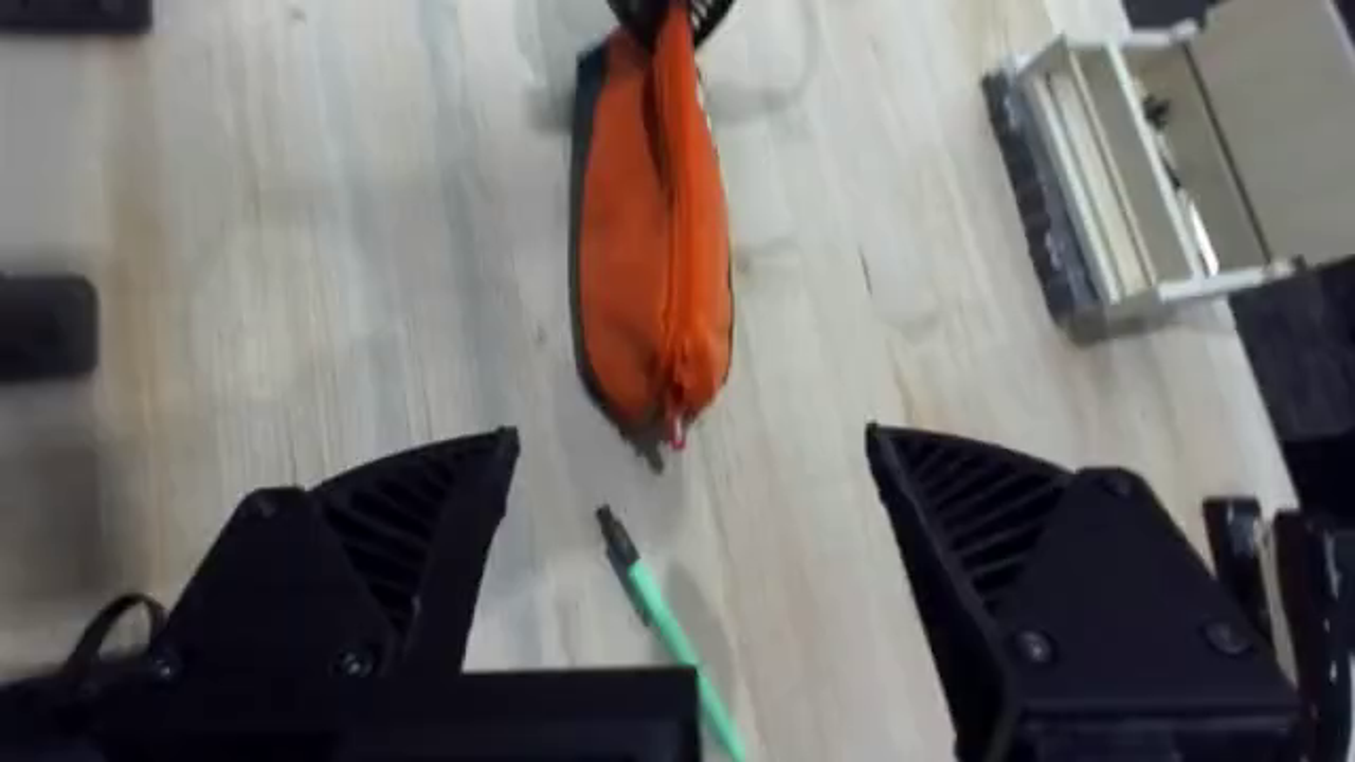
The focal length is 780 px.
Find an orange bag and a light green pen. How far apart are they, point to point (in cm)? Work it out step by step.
Orange bag: at (646, 193), depth ≈ 38.1 cm
Light green pen: at (638, 581), depth ≈ 39.3 cm
Offset across the image ≈ 19.4 cm
Depth offset = 39.3 - 38.1 = 1.2 cm
Straight-line distance = √(offset across the image² + depth offset²) = √(19.4² + 1.2²) = 19.4 cm
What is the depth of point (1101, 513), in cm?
13.3
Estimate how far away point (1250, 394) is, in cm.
58.1
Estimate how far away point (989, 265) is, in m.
0.531
